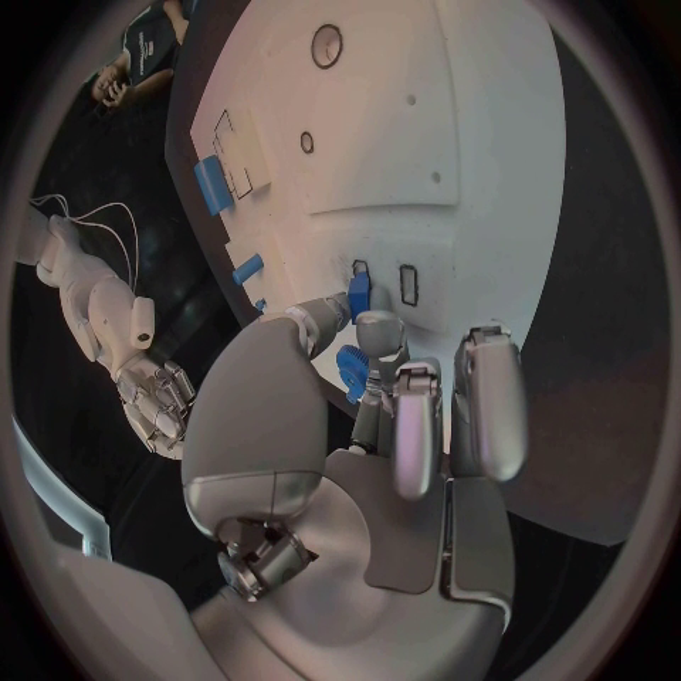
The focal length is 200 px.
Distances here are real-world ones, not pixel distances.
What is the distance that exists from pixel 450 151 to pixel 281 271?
0.202m

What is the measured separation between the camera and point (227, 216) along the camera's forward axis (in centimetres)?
24.4

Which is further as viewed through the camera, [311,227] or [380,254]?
[311,227]

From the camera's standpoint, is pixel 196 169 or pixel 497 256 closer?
pixel 497 256

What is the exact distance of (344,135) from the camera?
0.285ft

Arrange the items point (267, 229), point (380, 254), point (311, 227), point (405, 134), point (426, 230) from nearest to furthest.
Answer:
point (405, 134), point (426, 230), point (380, 254), point (311, 227), point (267, 229)

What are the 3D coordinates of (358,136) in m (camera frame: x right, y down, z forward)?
(0.008, -0.089, 0.083)

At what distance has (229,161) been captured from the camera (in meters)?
0.149

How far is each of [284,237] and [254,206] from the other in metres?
0.056

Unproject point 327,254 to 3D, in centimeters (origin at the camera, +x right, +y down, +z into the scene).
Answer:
(-1.3, -5.7, 15.5)

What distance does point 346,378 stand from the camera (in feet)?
0.763

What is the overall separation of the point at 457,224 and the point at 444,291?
33 millimetres

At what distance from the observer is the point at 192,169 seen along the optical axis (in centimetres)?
24.7

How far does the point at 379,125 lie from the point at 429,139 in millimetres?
26

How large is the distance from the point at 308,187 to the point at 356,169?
0.046 meters

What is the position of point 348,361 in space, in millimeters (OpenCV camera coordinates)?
(6, 19, 217)

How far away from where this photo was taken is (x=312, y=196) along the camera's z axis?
12.6cm

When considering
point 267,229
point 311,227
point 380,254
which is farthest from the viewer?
point 267,229

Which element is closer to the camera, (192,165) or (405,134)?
(405,134)

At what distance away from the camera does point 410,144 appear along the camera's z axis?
0.070m

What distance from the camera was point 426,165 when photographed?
7.2 centimetres

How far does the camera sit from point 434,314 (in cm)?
11.6

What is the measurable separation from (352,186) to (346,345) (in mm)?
140
